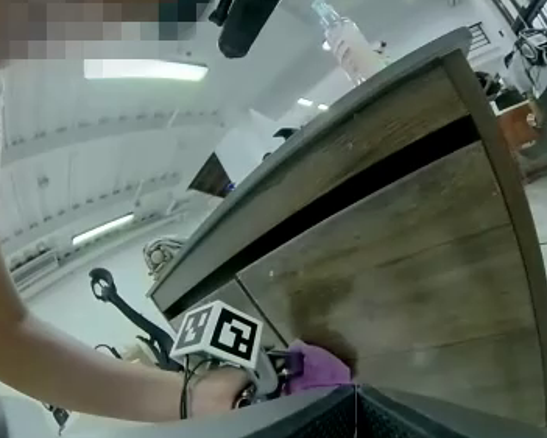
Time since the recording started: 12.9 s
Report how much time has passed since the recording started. 12.9 seconds have passed since the recording started.
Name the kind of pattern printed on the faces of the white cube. Black-and-white square marker patterns
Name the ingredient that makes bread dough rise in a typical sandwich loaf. Yeast
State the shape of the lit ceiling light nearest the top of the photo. It is a long, narrow rectangle.
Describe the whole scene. A tilted, wide-angle view shows a person's arm reaching toward a wooden piece of furniture, with a device carrying a marker cube near the hand and a purple-pink cloth against the wood. A clear bottle stands on top of the furniture. Behind it is a bright room with a white ceiling and long lights.
How far would I have to move to get from the point located at x=401, y=248 to the cloth located at x=318, y=370 in a straight line? 0.219 metres.
i need the depth for the cloth located at x=318, y=370 0.294 metres.
Between the spot at x=299, y=320 and the spot at x=214, y=233, what's the distance? 0.186 metres.
